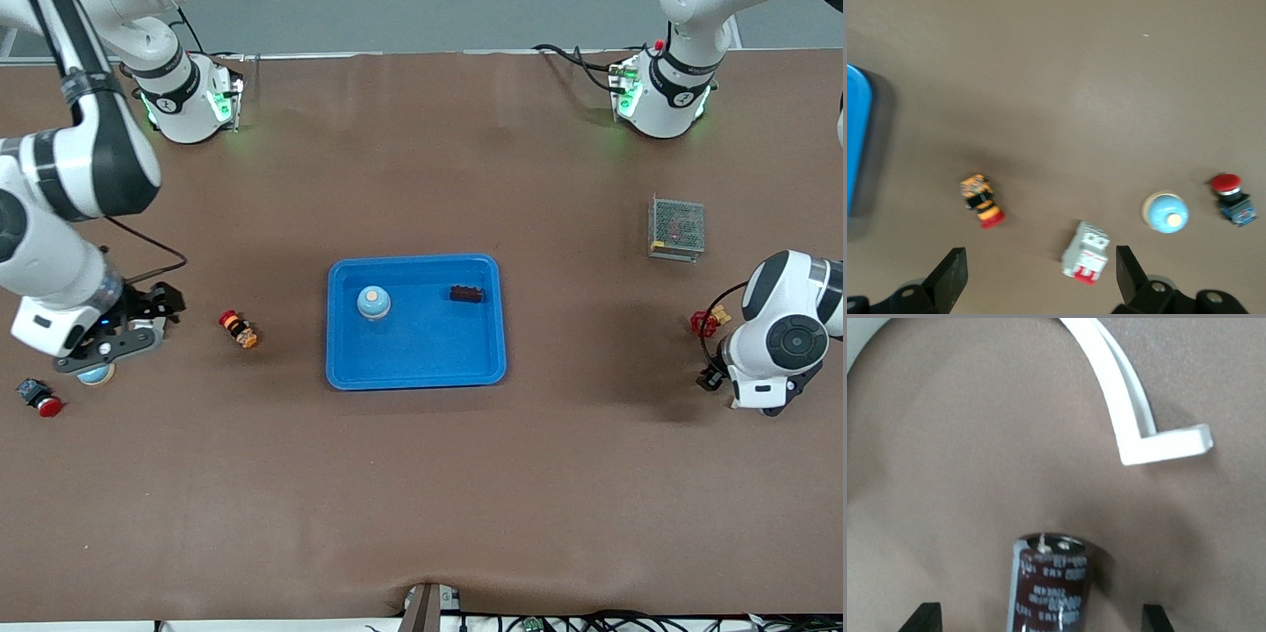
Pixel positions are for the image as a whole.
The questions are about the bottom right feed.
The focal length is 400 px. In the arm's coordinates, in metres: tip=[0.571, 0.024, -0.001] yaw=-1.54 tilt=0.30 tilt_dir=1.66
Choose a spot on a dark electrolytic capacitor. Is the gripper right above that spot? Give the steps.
Dark electrolytic capacitor: at (1047, 605)
Spot straight below the gripper: (1040, 630)
Gap right in the image ~ 0.012 m
Gap up in the image ~ 0.023 m
Image right, in the arm's axes = (cos(yaw), sin(yaw)) = (cos(-1.54), sin(-1.54)) = (0.031, -1.000)
Image up, in the arm's axes = (-sin(yaw), cos(yaw)) = (1.000, 0.031)
Move = gap right * image right + gap up * image up = 0.012 * (0.031, -1.000) + 0.023 * (1.000, 0.031) = (0.023, -0.011) m
Target = tip + move = (0.571, 0.024) + (0.023, -0.011) = (0.594, 0.013) m
Distance to move = sqrt(0.023**2 + (-0.011)**2) = 0.025 m
Lined up (within 0.02 m)? 0.025 >= 0.02, so no
